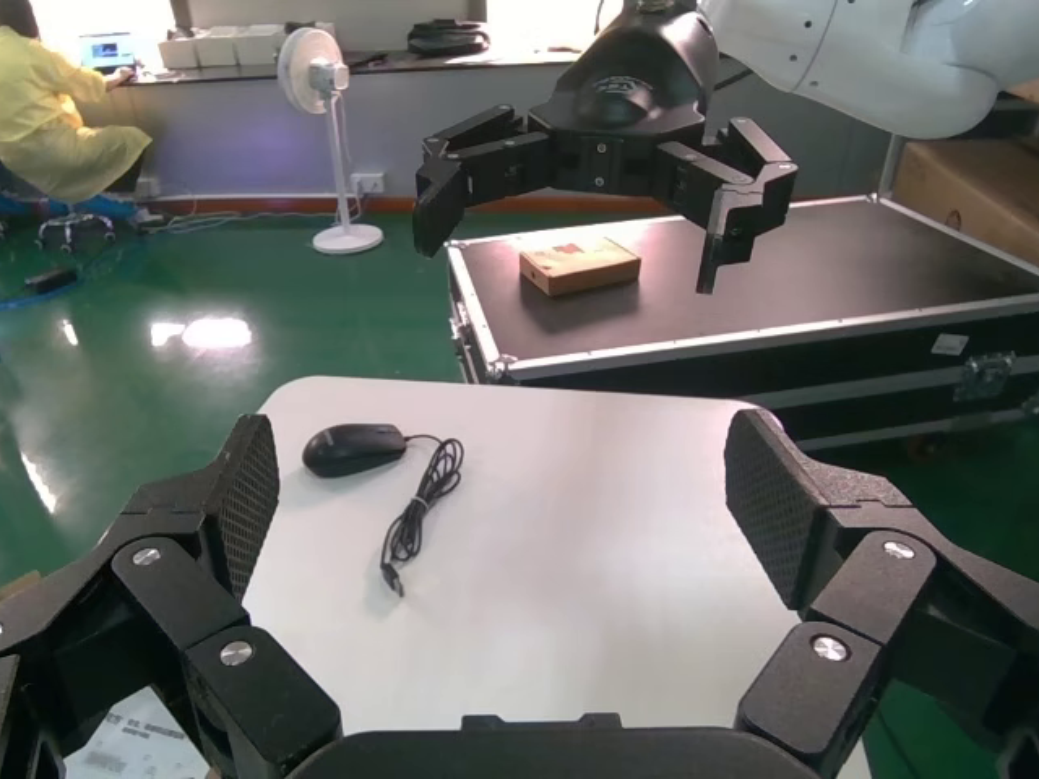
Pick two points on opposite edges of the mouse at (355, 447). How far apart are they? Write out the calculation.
Actual size ≈ 10.6 cm
Endpoints: (302, 458), (404, 438)
Size in the image = √((404 − 302)² + (458 − 438)²) = 104 px
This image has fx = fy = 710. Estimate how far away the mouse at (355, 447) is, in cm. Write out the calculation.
Depth = focal length × actual size ÷ size in the image = 710 × 10.6 ÷ 104 = 72.4 cm
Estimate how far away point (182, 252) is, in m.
3.339
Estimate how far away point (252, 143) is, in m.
3.640
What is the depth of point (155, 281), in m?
3.076
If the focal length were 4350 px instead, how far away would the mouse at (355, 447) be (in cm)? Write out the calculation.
Depth = focal length × actual size ÷ size in the image = 4350 × 10.6 ÷ 104 = 443.4 cm
